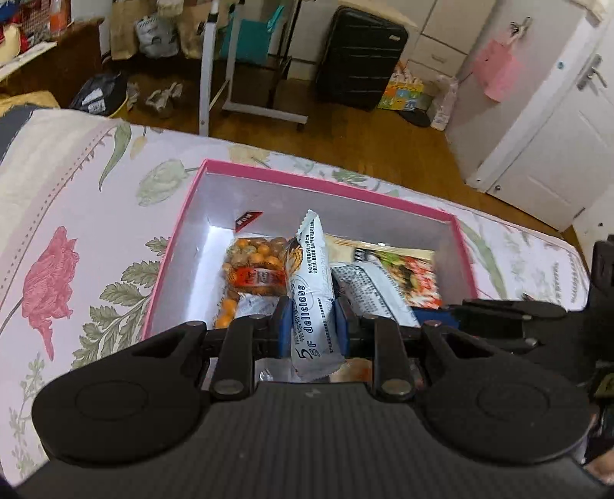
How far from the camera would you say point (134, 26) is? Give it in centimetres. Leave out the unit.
89.0

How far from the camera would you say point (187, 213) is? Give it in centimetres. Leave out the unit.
23.3

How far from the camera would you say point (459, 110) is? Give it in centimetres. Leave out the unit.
141.3

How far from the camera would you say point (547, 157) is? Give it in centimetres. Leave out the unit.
104.6

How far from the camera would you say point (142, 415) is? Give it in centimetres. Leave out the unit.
4.5

